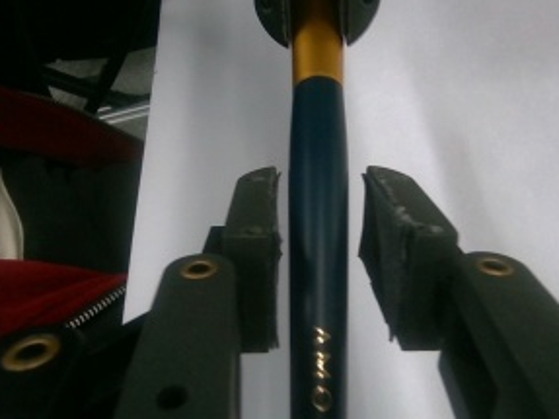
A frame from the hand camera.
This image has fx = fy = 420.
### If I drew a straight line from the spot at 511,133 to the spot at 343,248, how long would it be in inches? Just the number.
6

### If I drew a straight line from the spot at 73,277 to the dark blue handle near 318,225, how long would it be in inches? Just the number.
7

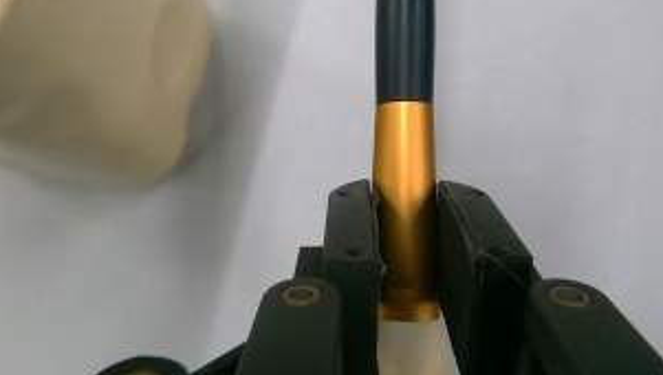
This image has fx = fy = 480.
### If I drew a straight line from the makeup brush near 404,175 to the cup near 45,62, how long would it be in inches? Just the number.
3

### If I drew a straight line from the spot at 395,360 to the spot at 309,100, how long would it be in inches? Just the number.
5

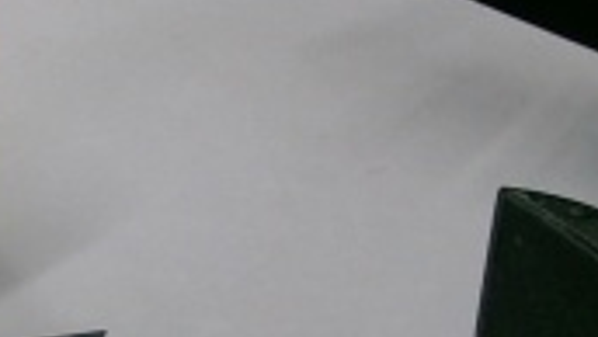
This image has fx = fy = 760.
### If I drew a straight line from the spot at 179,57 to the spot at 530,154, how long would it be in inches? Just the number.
8

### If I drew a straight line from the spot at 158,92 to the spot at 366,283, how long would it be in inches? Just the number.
6

